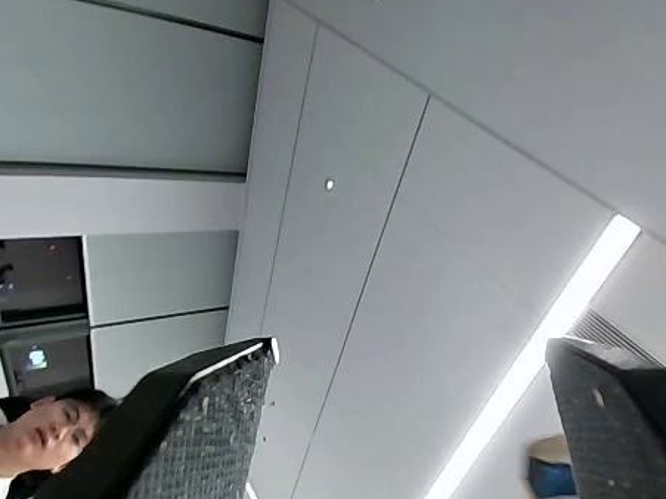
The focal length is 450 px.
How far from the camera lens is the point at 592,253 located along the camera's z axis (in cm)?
154.4

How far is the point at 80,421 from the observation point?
109.8cm

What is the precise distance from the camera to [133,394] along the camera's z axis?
0.074 meters

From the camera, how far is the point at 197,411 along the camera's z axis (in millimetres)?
69

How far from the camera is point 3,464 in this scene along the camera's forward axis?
1.091 meters

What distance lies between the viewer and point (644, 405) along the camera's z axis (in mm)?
57

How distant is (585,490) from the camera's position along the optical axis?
2.91 inches

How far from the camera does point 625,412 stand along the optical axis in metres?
0.060

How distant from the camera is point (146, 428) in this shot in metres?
0.063
